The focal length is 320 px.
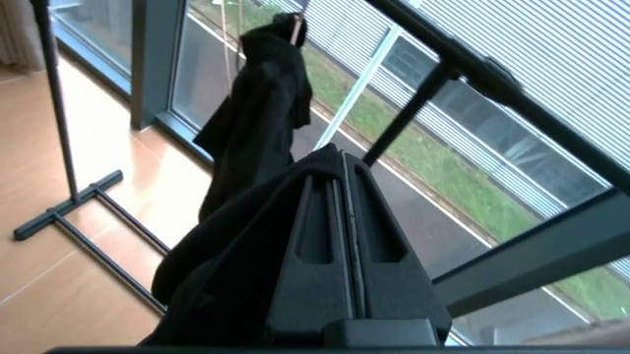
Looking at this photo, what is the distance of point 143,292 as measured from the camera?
3.601 ft

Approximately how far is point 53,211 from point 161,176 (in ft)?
1.23

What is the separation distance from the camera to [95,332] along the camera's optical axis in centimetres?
101.3

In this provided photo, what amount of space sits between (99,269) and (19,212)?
0.33 m

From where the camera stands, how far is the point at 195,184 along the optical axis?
4.408ft

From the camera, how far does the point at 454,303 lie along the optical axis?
1.11 metres

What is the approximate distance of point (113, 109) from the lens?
135.6 centimetres

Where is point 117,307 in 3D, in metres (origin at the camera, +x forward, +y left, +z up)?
(1.062, 0.665, -0.437)

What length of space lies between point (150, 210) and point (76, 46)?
2.751ft

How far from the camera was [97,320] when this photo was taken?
1030 mm

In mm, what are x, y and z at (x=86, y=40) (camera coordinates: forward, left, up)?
(1430, 1041, 624)

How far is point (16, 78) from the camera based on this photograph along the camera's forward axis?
1.29 m

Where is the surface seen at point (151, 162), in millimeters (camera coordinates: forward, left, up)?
(1315, 678, 63)

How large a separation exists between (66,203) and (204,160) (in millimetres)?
514

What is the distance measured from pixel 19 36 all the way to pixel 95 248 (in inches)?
35.56

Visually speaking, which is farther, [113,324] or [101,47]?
[101,47]

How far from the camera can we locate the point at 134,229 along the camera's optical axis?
1180 millimetres

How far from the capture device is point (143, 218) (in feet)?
3.96

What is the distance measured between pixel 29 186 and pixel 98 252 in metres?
0.35
